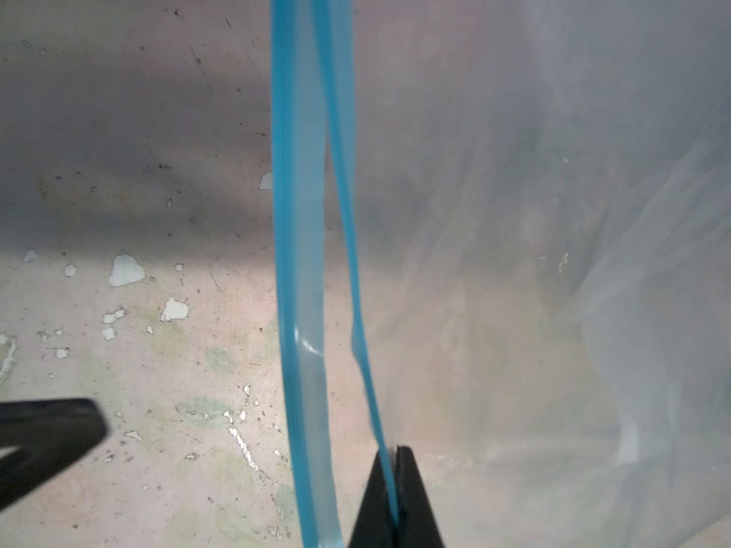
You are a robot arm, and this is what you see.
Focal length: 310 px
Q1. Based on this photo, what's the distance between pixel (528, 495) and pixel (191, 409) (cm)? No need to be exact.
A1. ~23 centimeters

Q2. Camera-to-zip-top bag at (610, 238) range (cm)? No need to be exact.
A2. ~19 centimeters

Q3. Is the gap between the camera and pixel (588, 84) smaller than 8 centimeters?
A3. no

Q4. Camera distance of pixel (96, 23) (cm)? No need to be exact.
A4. ~19 centimeters

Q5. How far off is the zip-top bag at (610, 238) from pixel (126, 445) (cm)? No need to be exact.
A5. ~33 centimeters

